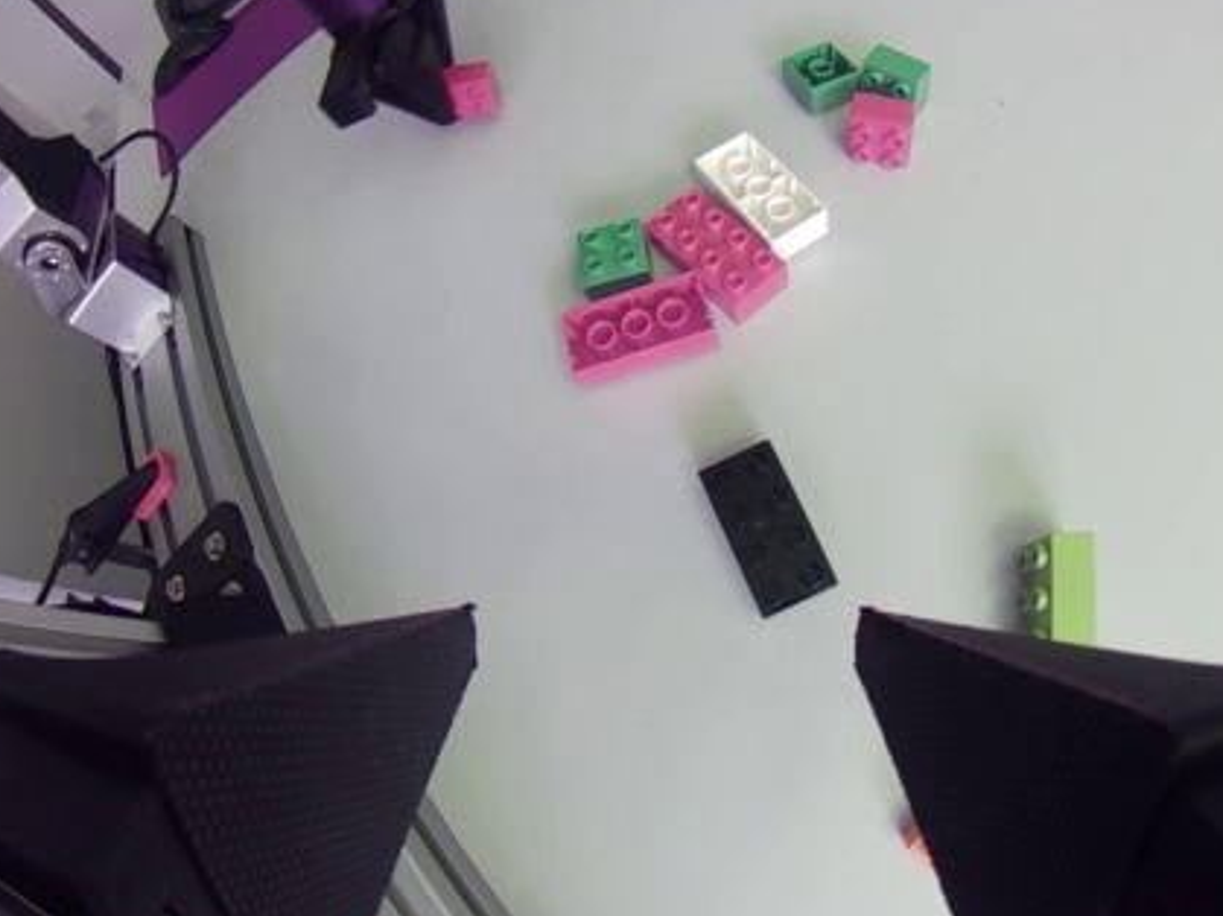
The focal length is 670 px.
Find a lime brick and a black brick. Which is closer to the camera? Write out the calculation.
Lime brick: at (1061, 581), depth ~ 21.0 cm
Black brick: at (769, 526), depth ~ 25.0 cm
Compare the depths: 21.0 < 25.0
Answer: lime brick
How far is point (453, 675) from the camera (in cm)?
10.5
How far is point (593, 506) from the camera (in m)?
0.28
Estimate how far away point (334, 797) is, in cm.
6.6
